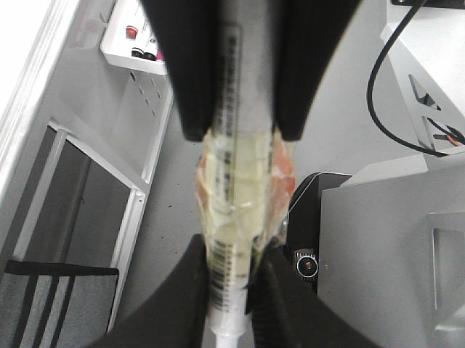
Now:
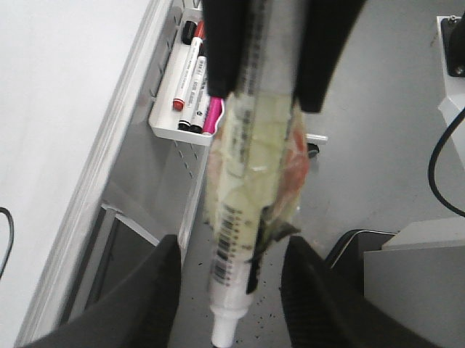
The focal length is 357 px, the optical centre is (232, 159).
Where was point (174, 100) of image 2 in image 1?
[127, 27]
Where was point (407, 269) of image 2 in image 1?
[357, 201]
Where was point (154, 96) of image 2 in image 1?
[106, 21]
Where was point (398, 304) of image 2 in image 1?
[348, 233]
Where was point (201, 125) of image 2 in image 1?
[154, 52]
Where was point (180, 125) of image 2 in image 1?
[133, 52]
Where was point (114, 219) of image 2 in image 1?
[65, 140]
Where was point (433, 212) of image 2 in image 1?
[392, 156]
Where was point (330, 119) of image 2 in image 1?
hidden
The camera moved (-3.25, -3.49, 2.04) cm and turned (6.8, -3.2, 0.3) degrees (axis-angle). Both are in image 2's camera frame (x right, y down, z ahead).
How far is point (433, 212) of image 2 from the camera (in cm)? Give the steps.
Same point in image 1: (392, 156)
Lens distortion: small
Without the rotation = (392, 156) rotated by (-6.8, 3.2, -0.3) degrees = (418, 198)
Parallax in x = 418 − 433 = -15 px
Pixels from centre = 418 − 232 = 186 px
Depth = (focal length × move right − pixels from centre × move ahead) / parallax = (357 × (-3.25) − 186 × 2.04) / (-15) = (-1160.25 − 379.44) / (-15) = -1539.69 / (-15) = 102.6 cm
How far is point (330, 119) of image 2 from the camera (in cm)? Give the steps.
Same point in image 1: hidden, so can't triangulate
Depth by eye ≈ 121.0 cm
